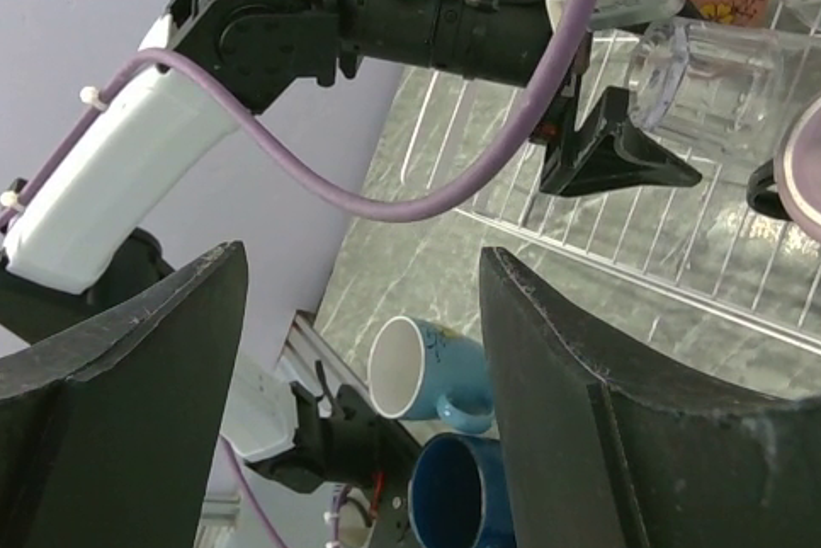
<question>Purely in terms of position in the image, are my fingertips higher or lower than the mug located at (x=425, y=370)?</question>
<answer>In the image, the fingertips appear higher than the mug located at (x=425, y=370).</answer>
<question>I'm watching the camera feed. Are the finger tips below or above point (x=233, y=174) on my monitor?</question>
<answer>In the camera image, the finger tips are below point (x=233, y=174).</answer>
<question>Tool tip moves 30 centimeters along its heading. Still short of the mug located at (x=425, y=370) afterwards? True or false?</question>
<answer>false</answer>
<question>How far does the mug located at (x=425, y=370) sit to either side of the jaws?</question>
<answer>Maybe 1.5 inches right.</answer>
